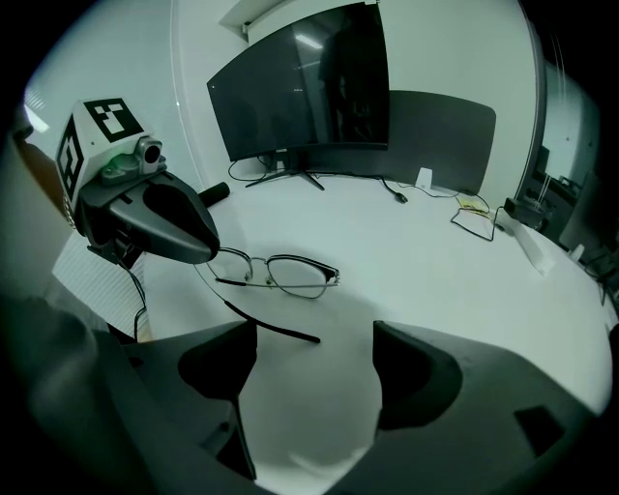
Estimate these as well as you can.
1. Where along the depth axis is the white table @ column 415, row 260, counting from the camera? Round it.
17 cm.
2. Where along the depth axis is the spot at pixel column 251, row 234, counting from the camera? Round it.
26 cm.
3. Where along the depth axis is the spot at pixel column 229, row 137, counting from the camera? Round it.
47 cm.
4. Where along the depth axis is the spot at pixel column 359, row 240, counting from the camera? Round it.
21 cm.
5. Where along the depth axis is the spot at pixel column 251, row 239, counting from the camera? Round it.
25 cm.
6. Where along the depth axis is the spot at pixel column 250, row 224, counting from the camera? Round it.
29 cm.
